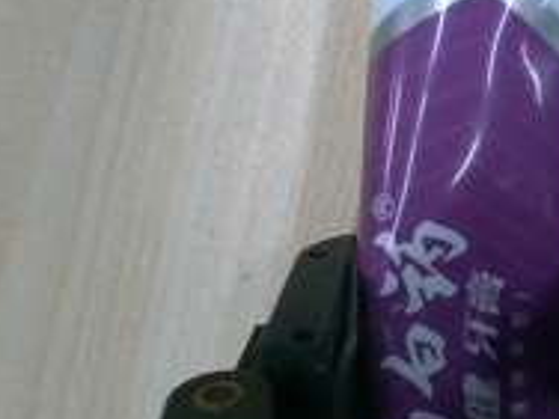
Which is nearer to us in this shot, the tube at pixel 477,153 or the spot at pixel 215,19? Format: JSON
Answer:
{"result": "tube at pixel 477,153"}
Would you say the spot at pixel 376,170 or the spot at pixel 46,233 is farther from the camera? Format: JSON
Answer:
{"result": "spot at pixel 46,233"}
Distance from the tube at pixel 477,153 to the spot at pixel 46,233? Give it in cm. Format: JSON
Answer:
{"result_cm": 8.5}
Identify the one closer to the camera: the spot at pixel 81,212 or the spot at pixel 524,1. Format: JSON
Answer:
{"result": "spot at pixel 524,1"}
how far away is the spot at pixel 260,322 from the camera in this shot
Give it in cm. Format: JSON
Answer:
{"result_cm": 12.0}
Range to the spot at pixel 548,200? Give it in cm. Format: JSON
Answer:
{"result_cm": 7.4}
